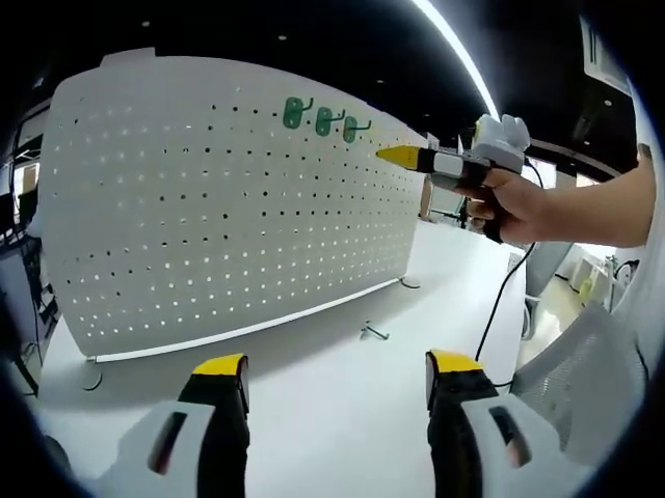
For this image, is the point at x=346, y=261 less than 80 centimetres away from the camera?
Yes

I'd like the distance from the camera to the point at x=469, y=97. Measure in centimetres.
Approximately 239.0 centimetres

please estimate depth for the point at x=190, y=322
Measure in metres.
Approximately 0.240 metres

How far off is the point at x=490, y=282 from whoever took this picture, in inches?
Approximately 24.0 inches

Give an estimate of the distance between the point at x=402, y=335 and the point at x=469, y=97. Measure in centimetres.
Approximately 396.6 centimetres

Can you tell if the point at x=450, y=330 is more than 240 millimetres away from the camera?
Yes

